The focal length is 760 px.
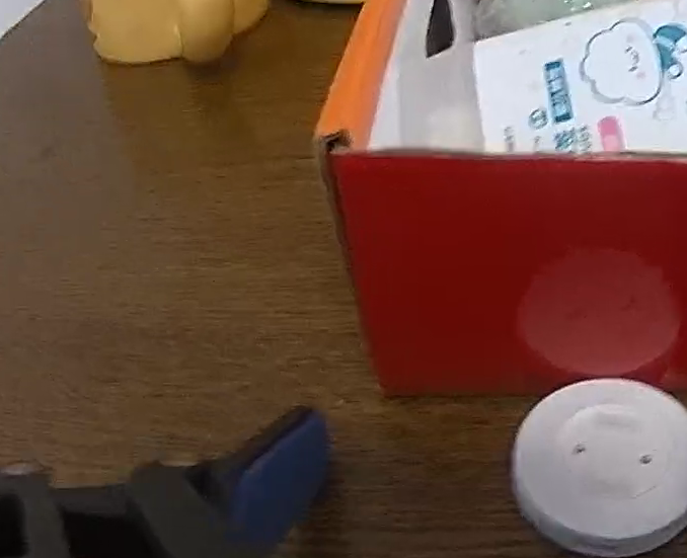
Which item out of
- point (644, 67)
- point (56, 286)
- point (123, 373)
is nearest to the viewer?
point (644, 67)

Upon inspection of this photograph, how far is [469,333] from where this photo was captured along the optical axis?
0.15 m

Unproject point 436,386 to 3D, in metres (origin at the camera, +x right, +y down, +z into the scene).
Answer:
(0.021, 0.024, 0.170)

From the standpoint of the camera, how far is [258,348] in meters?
0.20

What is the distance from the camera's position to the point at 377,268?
0.475 ft

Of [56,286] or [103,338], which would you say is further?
[56,286]

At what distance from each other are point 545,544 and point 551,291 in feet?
0.17

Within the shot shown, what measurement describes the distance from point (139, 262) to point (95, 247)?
0.82 inches

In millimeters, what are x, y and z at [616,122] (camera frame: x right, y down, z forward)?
(52, -31, 138)

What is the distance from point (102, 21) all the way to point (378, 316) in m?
0.25

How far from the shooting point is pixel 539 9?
0.857 feet

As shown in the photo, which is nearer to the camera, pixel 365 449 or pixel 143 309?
pixel 365 449

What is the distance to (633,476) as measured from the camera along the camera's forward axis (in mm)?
140

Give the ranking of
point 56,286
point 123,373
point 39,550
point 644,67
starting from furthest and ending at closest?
1. point 56,286
2. point 123,373
3. point 644,67
4. point 39,550

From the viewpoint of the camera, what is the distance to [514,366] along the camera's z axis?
0.16 metres

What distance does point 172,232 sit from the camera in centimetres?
23.9

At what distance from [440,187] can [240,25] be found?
9.64 inches

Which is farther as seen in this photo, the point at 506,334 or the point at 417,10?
the point at 417,10

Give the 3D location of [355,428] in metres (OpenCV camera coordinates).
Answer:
(0.002, 0.035, 0.174)

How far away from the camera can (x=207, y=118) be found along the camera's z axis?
0.29 metres

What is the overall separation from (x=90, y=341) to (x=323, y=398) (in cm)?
7.4

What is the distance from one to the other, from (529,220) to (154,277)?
0.13 metres

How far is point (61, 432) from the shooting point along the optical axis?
0.19 m
